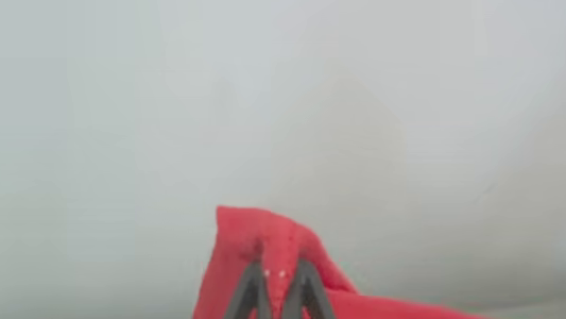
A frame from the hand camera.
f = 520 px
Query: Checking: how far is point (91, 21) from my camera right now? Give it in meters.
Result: approximately 0.321 m
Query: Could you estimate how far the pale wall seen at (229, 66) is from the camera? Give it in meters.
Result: approximately 0.358 m
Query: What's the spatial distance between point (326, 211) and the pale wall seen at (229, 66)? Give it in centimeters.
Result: approximately 16.5 cm
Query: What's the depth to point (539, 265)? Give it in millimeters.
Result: approximately 587 mm
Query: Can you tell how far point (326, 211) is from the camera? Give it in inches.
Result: approximately 18.0 in
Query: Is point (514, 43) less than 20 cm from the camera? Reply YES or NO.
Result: NO
